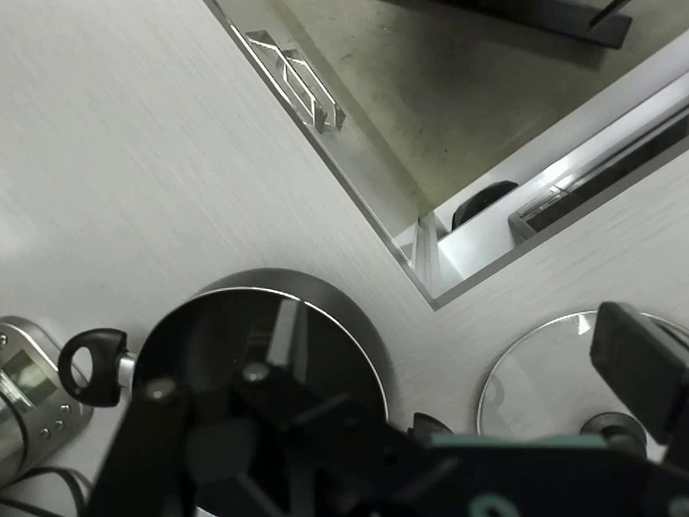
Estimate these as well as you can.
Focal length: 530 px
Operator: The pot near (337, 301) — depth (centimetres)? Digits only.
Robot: 49.6
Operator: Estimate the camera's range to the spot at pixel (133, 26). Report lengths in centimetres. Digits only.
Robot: 52.7
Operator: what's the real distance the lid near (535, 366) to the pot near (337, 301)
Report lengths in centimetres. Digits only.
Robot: 21.7
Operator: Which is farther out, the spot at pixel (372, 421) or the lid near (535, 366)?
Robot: lid near (535, 366)
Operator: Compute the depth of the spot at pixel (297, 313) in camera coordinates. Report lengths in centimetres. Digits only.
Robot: 14.5
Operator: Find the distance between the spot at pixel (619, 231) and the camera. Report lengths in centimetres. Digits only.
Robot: 49.5
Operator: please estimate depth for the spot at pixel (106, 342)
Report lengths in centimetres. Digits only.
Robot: 48.8
